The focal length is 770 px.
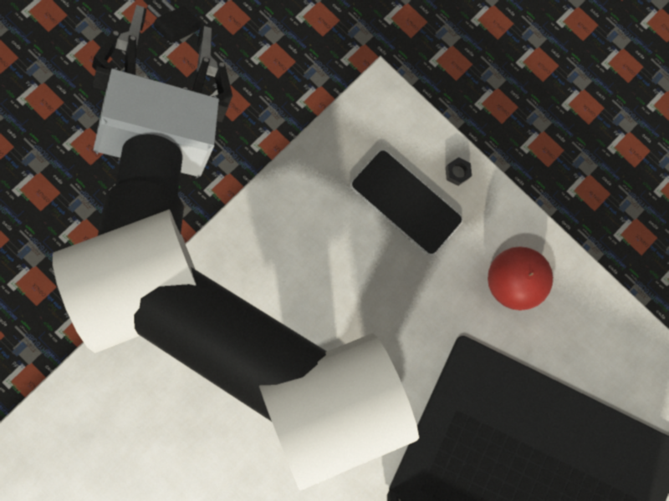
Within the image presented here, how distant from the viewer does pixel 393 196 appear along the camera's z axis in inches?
41.18

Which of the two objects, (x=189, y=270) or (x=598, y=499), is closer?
(x=189, y=270)

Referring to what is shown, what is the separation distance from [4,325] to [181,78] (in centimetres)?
76.1

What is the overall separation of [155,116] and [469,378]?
0.572 meters

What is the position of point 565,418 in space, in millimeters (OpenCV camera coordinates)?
(305, 222, 1013)

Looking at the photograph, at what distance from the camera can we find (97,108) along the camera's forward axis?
1972mm

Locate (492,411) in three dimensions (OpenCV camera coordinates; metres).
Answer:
(0.208, 0.211, 1.007)

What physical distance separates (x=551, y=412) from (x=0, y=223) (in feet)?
4.787

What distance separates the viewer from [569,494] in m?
0.997

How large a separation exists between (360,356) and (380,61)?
0.660 m

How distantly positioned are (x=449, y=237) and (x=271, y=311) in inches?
10.26

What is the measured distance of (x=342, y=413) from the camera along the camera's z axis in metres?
0.500

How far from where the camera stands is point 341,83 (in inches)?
79.94

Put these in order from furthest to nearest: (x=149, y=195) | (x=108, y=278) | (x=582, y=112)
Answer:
(x=582, y=112) → (x=149, y=195) → (x=108, y=278)

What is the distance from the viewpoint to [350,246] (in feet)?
3.410

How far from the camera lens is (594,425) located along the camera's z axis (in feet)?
3.328

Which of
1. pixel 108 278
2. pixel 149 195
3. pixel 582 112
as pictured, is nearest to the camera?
pixel 108 278

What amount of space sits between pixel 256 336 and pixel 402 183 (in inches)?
22.13

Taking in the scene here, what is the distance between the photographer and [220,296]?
546 millimetres

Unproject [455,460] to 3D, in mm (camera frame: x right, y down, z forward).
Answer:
(156, 272, 993)

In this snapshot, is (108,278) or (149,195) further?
(149,195)

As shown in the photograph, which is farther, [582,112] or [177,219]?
[582,112]

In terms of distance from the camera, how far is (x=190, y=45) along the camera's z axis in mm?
2016
